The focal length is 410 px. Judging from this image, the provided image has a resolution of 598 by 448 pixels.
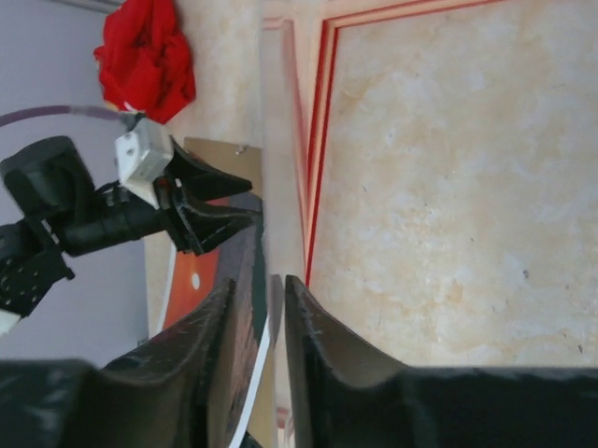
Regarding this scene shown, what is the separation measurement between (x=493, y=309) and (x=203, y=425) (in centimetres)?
29.3

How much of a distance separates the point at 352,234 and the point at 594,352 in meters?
0.211

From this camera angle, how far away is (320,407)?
0.067 metres

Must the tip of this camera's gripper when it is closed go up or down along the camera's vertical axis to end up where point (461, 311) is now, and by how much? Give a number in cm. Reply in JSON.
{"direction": "down", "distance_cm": 5.0}

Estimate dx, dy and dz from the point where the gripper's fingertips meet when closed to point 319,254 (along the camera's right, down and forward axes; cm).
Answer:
(3.6, 1.2, 30.4)

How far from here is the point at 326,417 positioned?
6.2 centimetres

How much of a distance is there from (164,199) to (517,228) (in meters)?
0.296

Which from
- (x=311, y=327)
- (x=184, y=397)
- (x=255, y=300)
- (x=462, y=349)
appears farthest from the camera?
(x=255, y=300)

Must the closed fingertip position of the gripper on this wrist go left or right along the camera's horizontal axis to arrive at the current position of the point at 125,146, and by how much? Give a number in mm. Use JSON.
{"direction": "left", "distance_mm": 138}

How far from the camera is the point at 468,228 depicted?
0.327m

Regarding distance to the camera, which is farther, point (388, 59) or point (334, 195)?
point (334, 195)

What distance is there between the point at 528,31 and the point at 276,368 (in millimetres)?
433

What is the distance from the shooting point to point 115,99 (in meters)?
0.663

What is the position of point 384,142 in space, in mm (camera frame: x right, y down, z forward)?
(78, -75, 378)

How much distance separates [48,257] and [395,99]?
1.169 ft

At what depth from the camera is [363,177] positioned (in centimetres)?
39.9

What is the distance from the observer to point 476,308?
1.075 feet

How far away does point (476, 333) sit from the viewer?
328 millimetres

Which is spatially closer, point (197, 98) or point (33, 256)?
point (33, 256)

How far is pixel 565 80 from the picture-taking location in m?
0.273

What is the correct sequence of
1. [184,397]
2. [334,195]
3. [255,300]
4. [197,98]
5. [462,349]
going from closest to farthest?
1. [184,397]
2. [462,349]
3. [334,195]
4. [255,300]
5. [197,98]

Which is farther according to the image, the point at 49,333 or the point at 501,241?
the point at 49,333

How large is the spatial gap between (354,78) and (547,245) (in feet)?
0.736

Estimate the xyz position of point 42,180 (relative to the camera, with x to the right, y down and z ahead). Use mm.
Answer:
(-232, -39, 348)

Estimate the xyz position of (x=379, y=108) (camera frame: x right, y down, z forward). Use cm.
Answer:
(7.4, -10.7, 38.0)

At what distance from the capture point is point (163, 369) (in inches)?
2.61

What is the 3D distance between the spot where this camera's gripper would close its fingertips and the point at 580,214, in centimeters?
23.4
